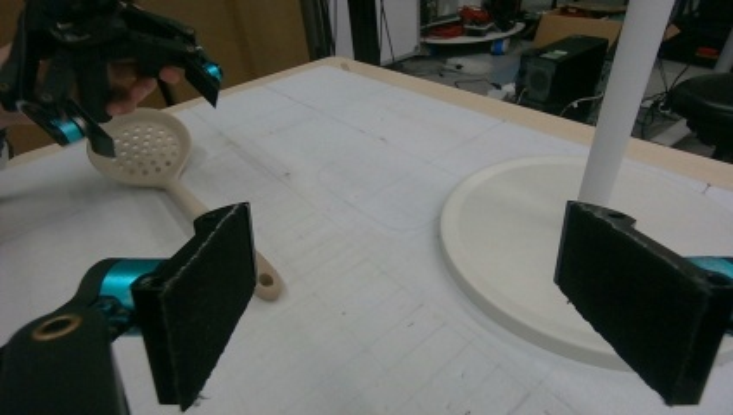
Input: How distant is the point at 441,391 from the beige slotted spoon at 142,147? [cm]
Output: 40.1
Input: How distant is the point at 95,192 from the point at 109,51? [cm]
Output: 19.0
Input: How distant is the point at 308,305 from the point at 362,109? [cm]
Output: 32.7
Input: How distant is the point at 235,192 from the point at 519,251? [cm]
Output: 26.8
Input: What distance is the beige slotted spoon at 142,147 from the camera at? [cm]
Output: 42.0
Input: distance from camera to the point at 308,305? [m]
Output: 0.255
